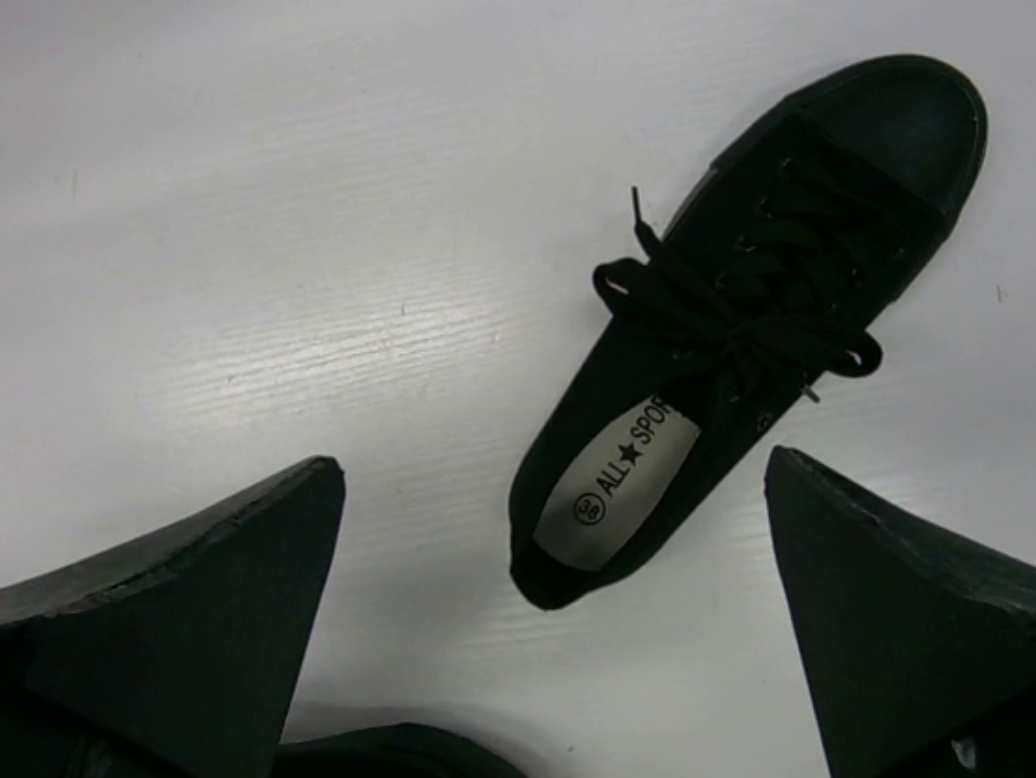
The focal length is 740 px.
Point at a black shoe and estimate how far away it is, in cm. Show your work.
Pixel: (821, 212)
Edges: (512, 484), (976, 94)
Size in the image = sqrt((976 - 512)^2 + (484 - 94)^2) = 606 px
Actual size ≈ 22.9 cm
Depth = focal length * actual size / size in the image = 740 * 22.9 / 606 = 28.0 cm
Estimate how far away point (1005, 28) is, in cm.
30.6
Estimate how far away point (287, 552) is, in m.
0.121
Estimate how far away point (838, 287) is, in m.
0.260
